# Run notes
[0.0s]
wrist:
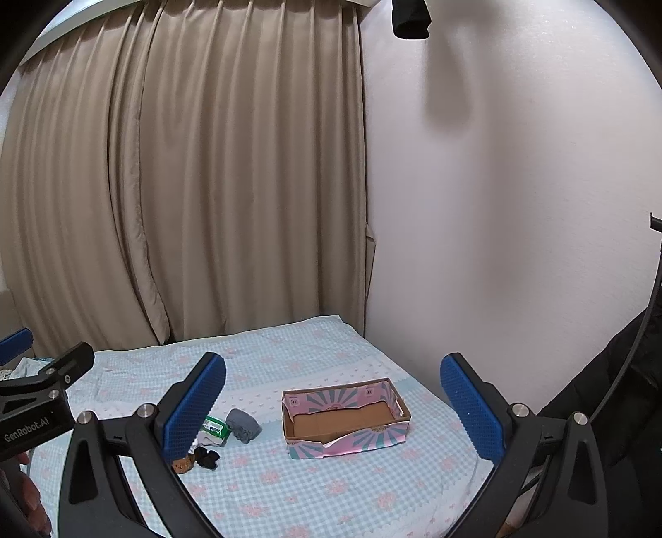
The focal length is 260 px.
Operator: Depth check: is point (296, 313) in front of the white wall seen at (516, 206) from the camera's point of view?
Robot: no
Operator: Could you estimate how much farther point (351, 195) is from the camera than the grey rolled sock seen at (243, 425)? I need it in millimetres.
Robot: about 661 mm
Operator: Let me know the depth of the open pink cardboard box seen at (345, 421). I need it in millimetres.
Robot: about 707 mm
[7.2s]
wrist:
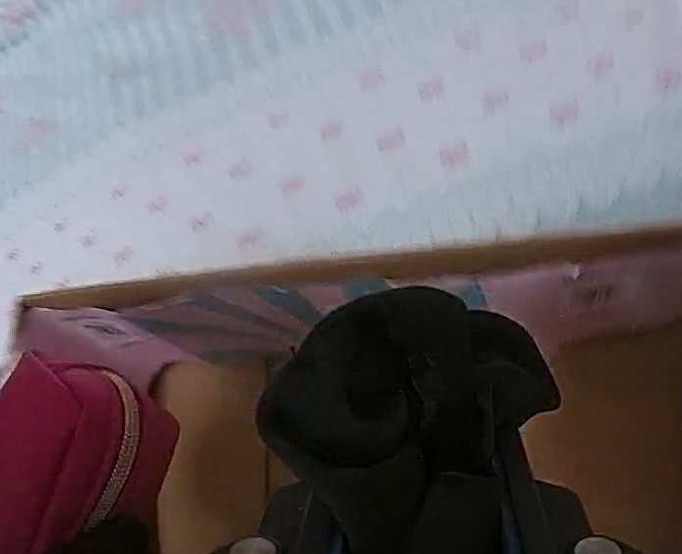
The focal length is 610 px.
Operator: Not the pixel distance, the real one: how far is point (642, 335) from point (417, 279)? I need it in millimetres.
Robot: about 119 mm
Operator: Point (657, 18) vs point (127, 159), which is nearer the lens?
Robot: point (657, 18)
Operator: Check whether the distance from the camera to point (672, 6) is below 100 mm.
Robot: no
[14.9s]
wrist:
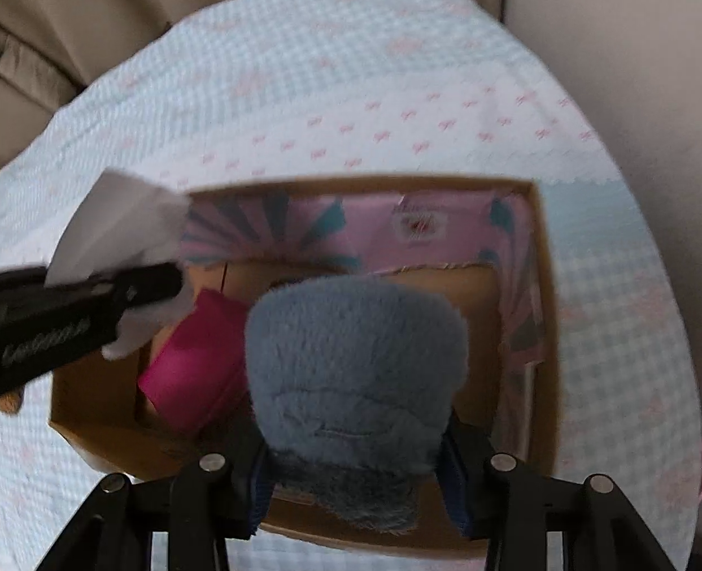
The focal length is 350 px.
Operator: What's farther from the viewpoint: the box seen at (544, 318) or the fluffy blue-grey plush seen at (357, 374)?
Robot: the box
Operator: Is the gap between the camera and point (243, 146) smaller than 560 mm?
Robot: yes
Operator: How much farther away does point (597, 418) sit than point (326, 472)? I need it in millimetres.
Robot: about 112 mm
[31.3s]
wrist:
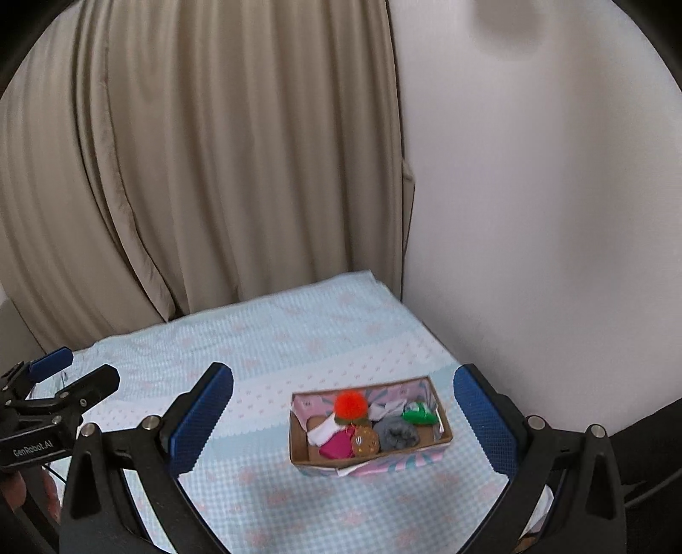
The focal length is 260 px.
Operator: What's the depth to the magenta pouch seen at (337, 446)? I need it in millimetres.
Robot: about 506 mm
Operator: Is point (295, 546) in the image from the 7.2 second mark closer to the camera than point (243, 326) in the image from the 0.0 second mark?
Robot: yes
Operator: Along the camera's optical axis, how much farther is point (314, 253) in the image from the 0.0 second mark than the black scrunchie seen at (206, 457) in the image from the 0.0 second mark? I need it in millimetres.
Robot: about 769 mm
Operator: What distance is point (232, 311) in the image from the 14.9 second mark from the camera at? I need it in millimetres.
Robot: about 242 mm
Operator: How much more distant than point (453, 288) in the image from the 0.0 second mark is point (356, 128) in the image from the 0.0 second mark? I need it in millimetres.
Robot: about 286 mm
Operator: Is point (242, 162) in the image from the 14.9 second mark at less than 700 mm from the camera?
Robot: yes
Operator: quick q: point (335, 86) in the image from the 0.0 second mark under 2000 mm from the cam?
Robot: yes
